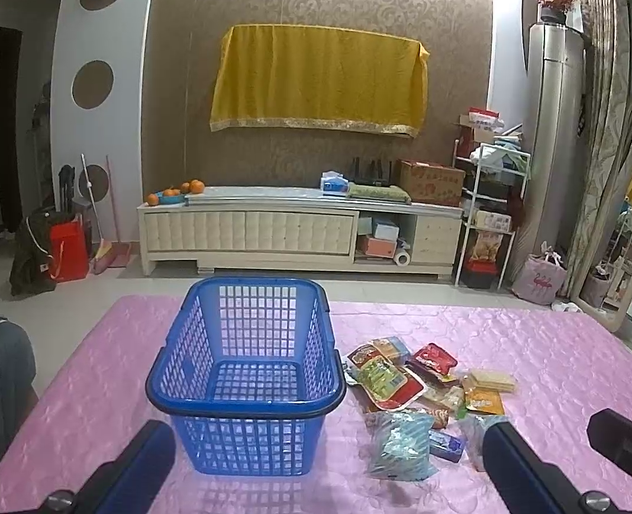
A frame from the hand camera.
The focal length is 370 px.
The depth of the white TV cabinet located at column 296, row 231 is one hundred seventy-eight centimetres.
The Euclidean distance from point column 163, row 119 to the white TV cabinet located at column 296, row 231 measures one hundred three centimetres.
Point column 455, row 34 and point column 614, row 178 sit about one hundred twenty-six centimetres from each other.
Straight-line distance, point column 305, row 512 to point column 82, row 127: two hundred twenty-six centimetres.
